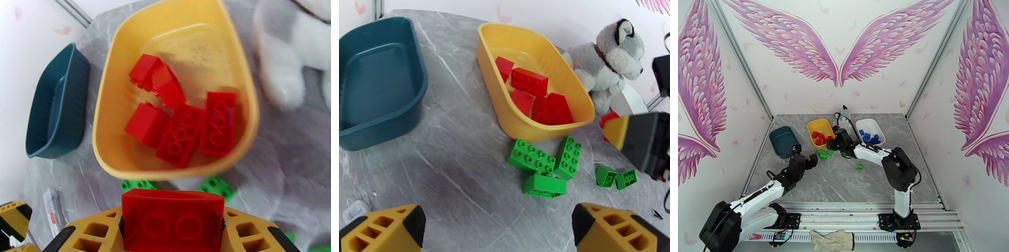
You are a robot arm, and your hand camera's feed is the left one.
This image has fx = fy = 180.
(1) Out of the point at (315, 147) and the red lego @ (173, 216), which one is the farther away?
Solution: The point at (315, 147) is farther.
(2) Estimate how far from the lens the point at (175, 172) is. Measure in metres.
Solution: I'd say 0.128m.
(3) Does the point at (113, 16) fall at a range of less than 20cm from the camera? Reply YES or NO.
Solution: NO
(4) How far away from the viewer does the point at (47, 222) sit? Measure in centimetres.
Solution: The point at (47, 222) sits about 27.7cm away.
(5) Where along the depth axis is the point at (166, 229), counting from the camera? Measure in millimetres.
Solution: Maybe 66mm.
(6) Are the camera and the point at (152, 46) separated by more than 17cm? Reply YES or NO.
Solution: YES
